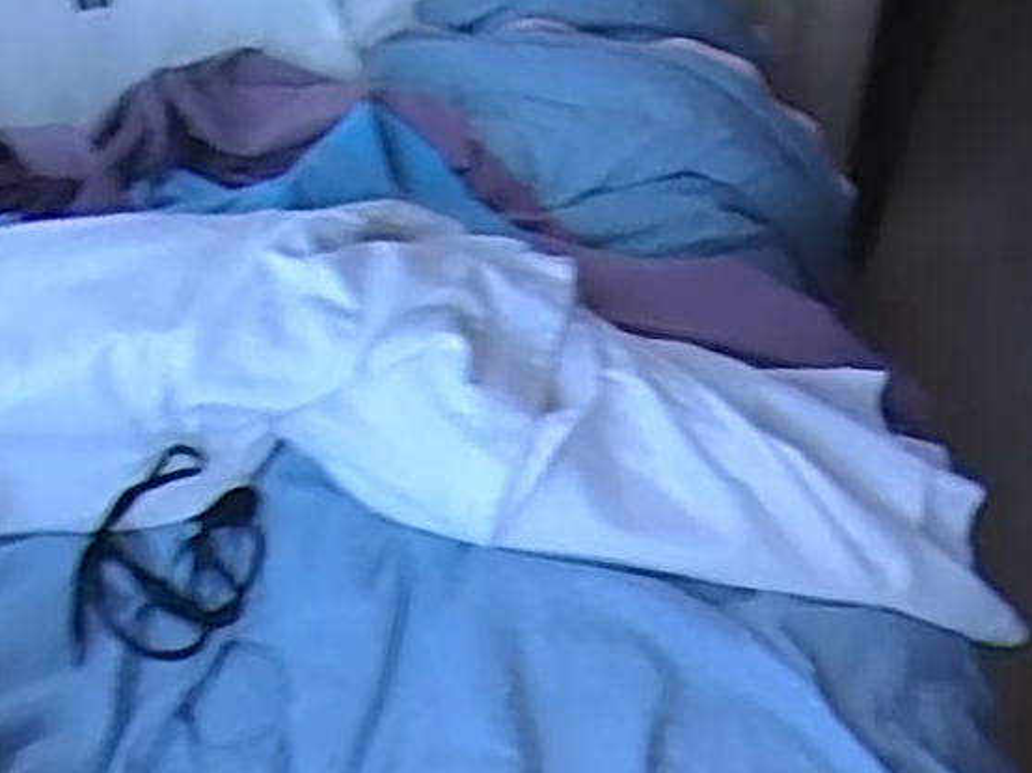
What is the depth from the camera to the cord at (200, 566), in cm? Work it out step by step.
Edges: (172, 445), (172, 663)
Actual span parallel to the image plane ≈ 10.0 cm
Span in pixels = 663 - 445 = 218 px
Focal length ≈ 1280 px
Distance from the camera = focal length * actual span / span in pixels = 1280 * 10.0 / 218 = 58.7 cm
